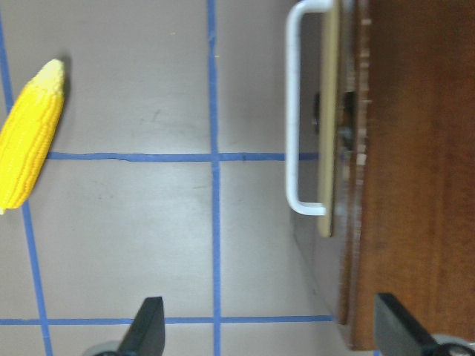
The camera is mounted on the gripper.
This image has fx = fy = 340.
Q: If this shot were printed on clear film and looked at from the front, would the corn at [28, 129] appear on the left or right of the curved silvery handle at [319, 209]?
A: left
Q: Taking rightward in the camera view as positive, is the sideways position of the curved silvery handle at [319, 209] minus that of the gripper negative or positive?
A: positive
Q: From the camera's view, which side of the white handle at [295, 18] should you push, left or right, to slide it away from the corn at [28, 129]?
A: left
